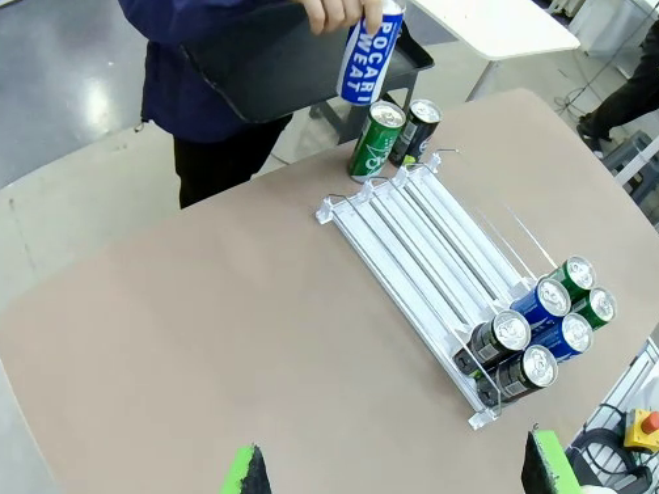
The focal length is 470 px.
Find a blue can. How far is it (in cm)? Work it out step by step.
Pixel: (545, 304)
Edges: (532, 291), (557, 320)
Size in the image = √((557 − 532)² + (320 − 291)²) = 38 px
Actual size ≈ 4.8 cm
Distance from the camera = focal length × actual size / size in the image = 470 × 4.8 / 38 = 59.4 cm
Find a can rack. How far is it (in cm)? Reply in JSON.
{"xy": [443, 271], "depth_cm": 69.6}
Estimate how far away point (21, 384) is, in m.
0.47
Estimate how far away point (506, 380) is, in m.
0.56
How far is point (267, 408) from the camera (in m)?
0.55
